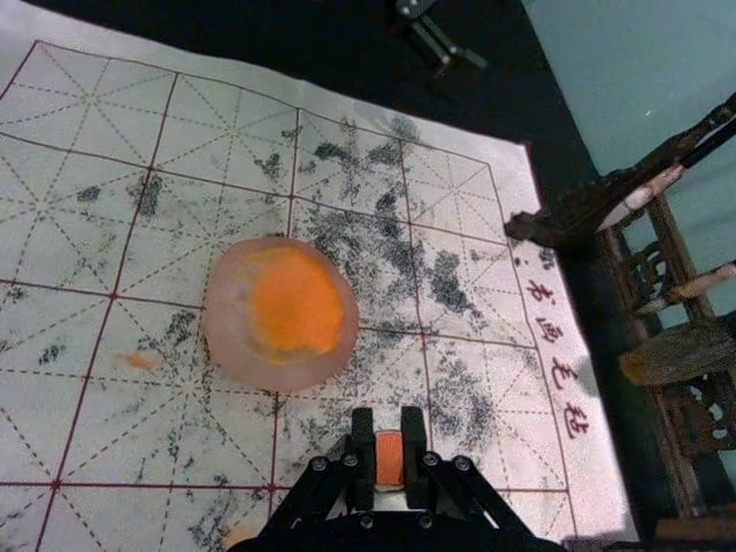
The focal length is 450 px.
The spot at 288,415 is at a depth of 0.26 meters.
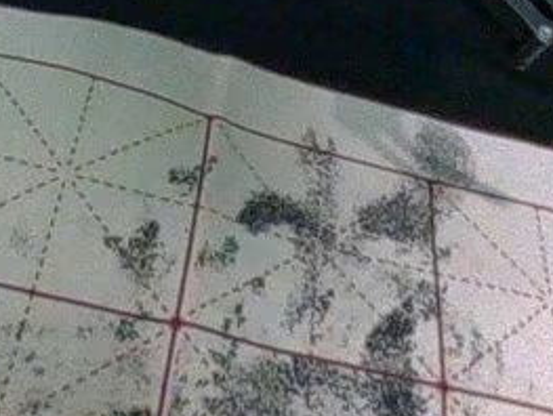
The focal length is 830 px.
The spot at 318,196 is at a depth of 0.34 meters.
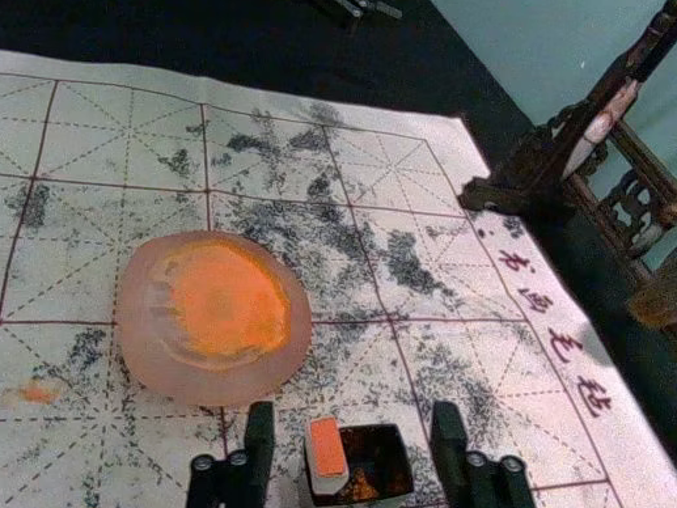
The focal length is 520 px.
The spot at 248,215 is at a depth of 0.33 meters.
